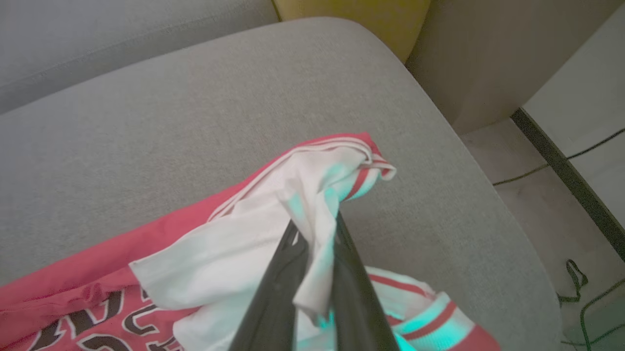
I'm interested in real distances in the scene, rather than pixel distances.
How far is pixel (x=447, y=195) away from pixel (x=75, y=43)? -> Estimated: 60.2 centimeters.
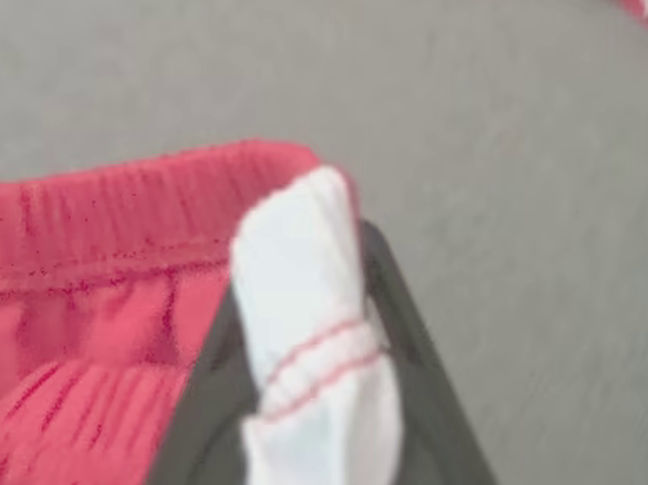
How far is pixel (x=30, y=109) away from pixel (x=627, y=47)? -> Estimated: 26.4 centimeters.
